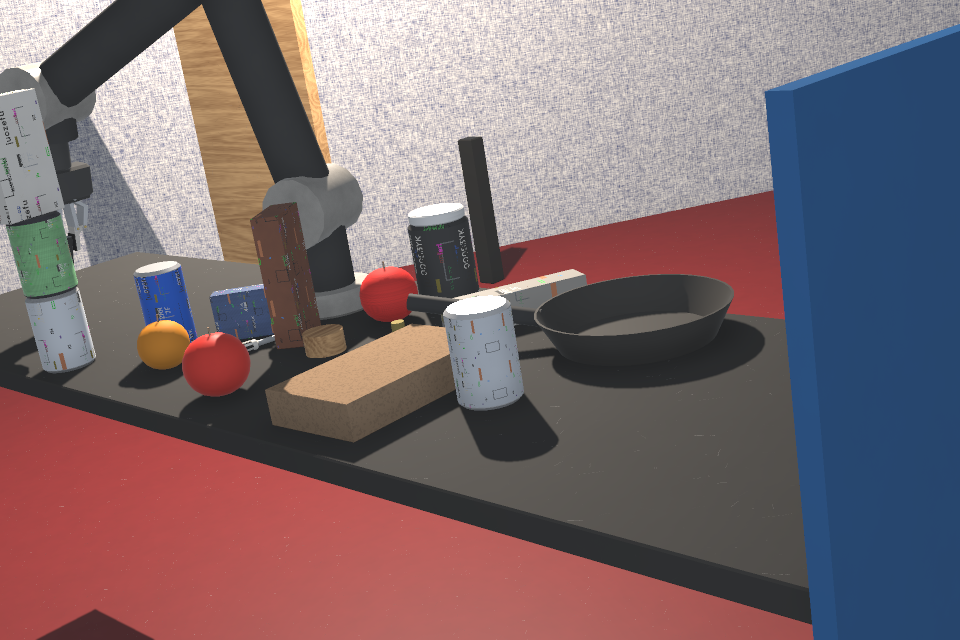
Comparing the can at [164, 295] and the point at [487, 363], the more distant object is the can at [164, 295].
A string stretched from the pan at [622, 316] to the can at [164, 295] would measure 0.6 m.
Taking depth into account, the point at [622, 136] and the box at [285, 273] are 3.5 m apart.
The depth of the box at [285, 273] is 1.7 m.
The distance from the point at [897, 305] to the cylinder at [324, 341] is 0.9 m.
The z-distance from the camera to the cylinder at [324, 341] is 1.6 m.
